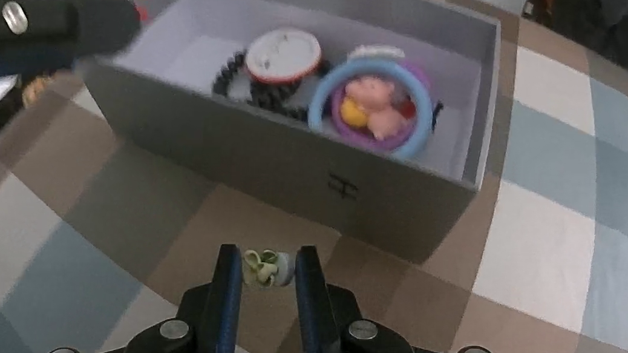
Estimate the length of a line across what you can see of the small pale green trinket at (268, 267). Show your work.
Real size: about 1.3 cm
Endpoints: (268, 249), (268, 287)
Size in pixels = 287 - 249 = 38 px
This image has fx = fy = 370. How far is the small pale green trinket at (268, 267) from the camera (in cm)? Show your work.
Distance = focal length * real size / size in pixels = 370 * 1.3 / 38 = 12.7 cm
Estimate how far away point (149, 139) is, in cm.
18.3
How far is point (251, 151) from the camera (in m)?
0.138
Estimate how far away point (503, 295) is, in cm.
13.1
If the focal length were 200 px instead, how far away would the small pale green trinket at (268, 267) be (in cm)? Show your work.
Distance = focal length * real size / size in pixels = 200 * 1.3 / 38 = 6.8 cm
